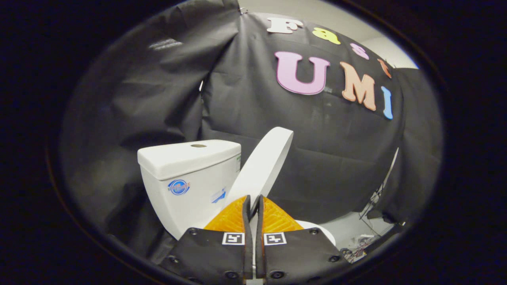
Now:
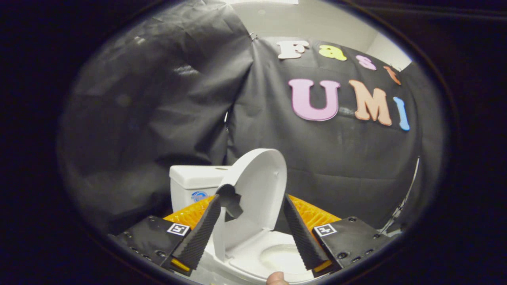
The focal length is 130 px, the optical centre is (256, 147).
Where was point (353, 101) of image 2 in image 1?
[341, 81]
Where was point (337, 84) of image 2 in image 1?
[327, 63]
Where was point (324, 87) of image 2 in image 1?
[313, 63]
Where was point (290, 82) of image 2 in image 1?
[277, 54]
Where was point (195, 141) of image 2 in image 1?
[165, 114]
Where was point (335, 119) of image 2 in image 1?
[321, 95]
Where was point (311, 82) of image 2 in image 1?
[300, 56]
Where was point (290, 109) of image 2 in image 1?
[274, 80]
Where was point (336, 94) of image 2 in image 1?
[325, 72]
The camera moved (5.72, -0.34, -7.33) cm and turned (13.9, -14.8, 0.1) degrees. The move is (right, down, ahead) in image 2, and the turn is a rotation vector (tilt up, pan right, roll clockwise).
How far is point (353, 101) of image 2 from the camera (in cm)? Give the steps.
Match in image 1: (341, 81)
Lens distortion: too large to triangulate
Depth by eye ~ 58.1 cm
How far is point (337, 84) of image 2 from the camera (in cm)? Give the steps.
Match in image 1: (327, 63)
Lens distortion: too large to triangulate
Depth by eye ~ 63.2 cm
